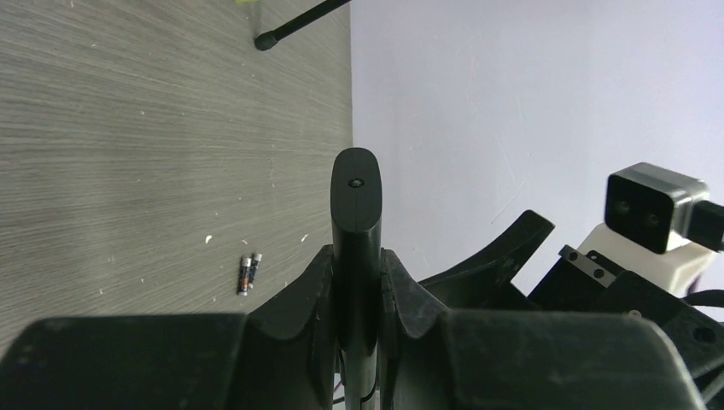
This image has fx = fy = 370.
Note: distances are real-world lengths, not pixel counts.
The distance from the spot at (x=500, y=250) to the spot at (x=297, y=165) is 0.377m.
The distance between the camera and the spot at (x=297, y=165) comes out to 0.562m.
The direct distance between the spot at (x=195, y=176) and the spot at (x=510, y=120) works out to 0.664m.
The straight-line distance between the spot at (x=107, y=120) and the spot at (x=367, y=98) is 0.648m.
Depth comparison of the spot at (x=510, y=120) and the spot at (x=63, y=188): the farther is the spot at (x=510, y=120).
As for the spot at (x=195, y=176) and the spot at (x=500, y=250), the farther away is the spot at (x=195, y=176).
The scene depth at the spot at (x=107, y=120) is 0.258m.
